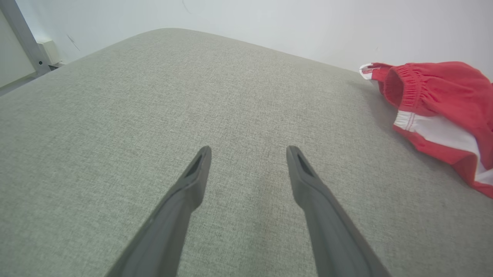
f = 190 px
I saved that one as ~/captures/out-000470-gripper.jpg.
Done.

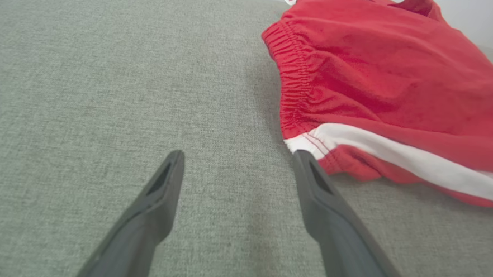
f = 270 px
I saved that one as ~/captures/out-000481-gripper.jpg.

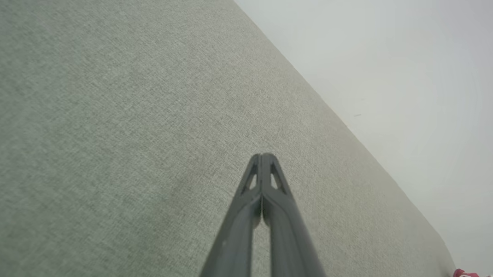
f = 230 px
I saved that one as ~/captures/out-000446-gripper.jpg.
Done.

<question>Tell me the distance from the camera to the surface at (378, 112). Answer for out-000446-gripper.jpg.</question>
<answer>588 mm</answer>
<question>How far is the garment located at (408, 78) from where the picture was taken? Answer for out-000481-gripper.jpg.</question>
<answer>165 mm</answer>
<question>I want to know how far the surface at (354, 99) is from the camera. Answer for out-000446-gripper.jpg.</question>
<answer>586 mm</answer>
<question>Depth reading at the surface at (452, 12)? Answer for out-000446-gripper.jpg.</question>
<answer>436 mm</answer>
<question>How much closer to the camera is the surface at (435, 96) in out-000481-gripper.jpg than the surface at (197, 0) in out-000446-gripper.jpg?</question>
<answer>121 mm</answer>
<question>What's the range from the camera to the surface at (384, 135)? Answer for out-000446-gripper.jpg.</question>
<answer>617 mm</answer>
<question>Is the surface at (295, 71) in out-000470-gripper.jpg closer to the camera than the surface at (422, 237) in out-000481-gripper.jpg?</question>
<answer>No</answer>
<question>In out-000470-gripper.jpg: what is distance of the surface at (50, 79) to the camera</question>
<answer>223 mm</answer>
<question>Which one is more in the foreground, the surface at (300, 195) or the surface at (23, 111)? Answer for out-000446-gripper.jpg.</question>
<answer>The surface at (23, 111)</answer>
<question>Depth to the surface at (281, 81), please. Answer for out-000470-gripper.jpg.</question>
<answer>273 mm</answer>
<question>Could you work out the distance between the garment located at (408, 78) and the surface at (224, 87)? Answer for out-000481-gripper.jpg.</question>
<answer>116 mm</answer>
